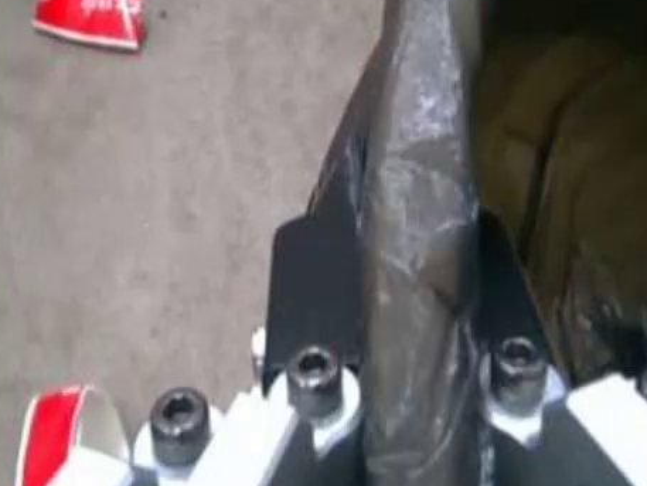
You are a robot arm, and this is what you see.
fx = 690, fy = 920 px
The range from the camera to the surface at <19, 33> is 98.7 cm.
The picture puts the surface at <258, 29> at a depth of 104.1 cm.
From where the picture was taken, the surface at <99, 328> is about 66.4 cm away.
From the viewpoint of this photo, the surface at <81, 349> is 65.0 cm away.
Measured from the camera, the surface at <289, 129> is 88.6 cm away.
The distance between the camera and the surface at <21, 298> comes out to 68.6 cm.
The Euclidean distance from the surface at <99, 328> to the surface at <81, 225> measures 12.3 cm.
The surface at <21, 298> and the surface at <81, 349> sit about 8.8 cm from each other.
